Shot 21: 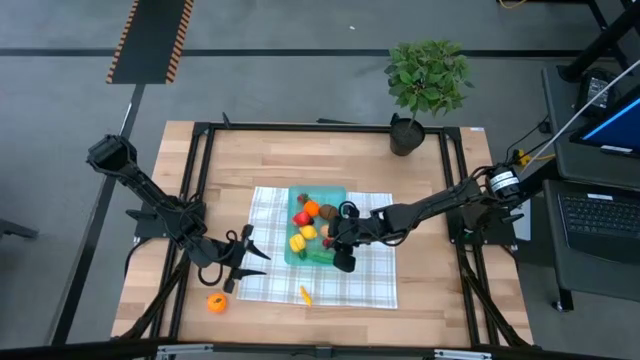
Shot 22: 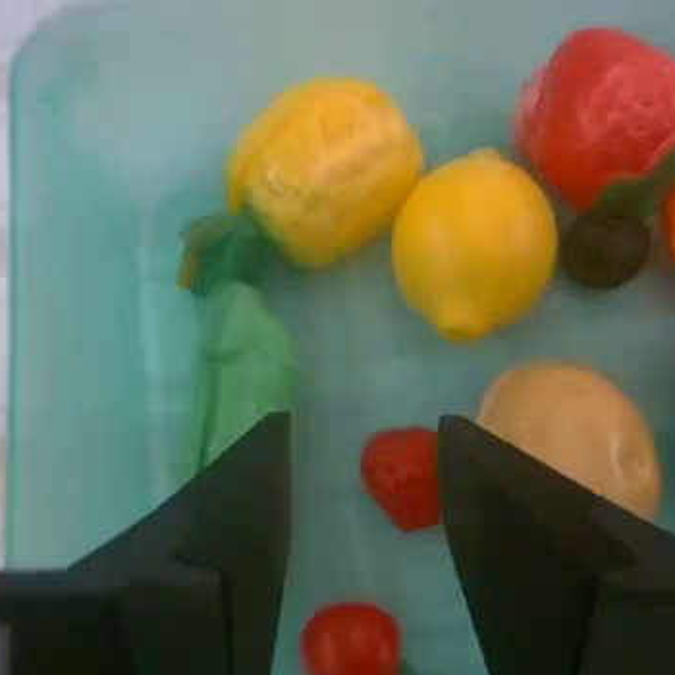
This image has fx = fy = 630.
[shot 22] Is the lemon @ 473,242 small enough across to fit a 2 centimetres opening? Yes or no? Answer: no
